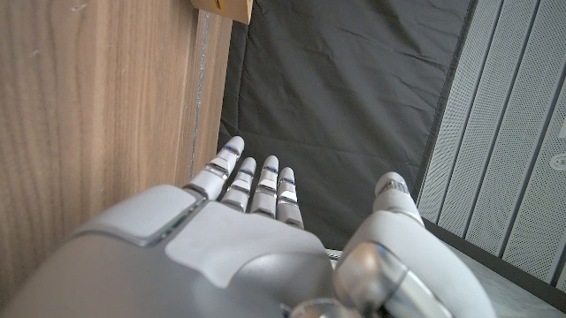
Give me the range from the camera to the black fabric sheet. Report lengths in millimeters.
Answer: 707
